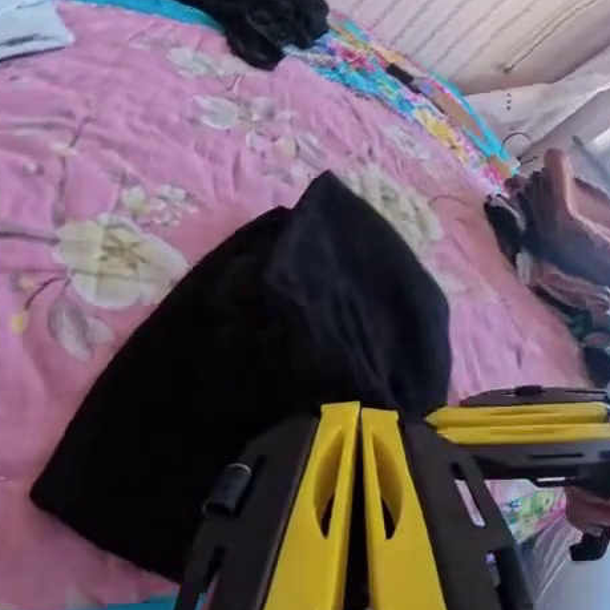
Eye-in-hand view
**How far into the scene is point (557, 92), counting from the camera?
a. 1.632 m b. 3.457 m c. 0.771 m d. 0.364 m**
a

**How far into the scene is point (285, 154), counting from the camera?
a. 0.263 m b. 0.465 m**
b

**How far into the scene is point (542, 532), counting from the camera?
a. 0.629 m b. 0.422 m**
b

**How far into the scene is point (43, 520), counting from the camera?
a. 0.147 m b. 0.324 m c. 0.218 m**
a

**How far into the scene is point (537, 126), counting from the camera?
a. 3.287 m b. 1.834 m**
b

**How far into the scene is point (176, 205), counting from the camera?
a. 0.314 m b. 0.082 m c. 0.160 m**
a

